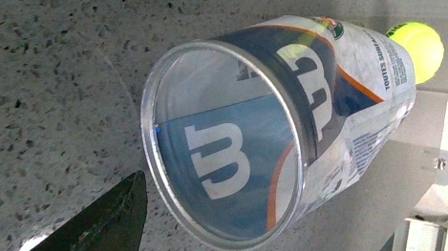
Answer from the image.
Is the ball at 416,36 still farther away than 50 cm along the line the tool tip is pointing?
no
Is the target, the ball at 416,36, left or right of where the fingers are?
Going by the photo, right.
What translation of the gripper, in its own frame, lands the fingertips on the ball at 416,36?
Move the gripper 14.7 cm right, 6.1 cm down and 29.6 cm forward.
